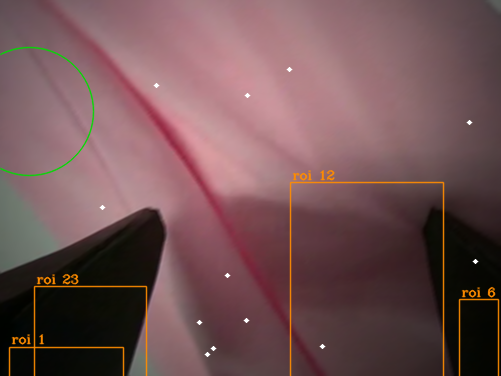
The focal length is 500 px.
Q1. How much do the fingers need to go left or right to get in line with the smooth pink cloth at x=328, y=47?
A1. right by 0.4 inches

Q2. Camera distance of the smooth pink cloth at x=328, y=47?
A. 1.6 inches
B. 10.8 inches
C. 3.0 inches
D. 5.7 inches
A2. D

